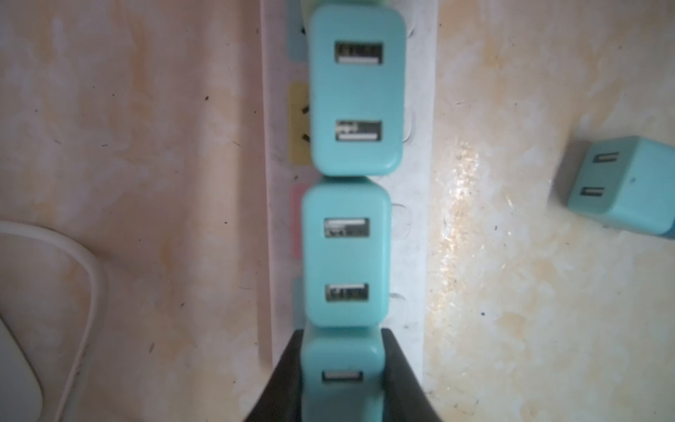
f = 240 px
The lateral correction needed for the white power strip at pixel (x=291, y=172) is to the left.
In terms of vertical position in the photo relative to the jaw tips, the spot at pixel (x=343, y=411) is further down.
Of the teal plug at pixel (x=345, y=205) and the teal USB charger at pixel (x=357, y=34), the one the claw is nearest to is the teal plug.
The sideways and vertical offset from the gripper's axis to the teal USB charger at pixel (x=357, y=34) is 0.004 m to the right and 0.097 m up.
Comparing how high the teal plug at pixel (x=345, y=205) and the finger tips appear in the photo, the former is higher.
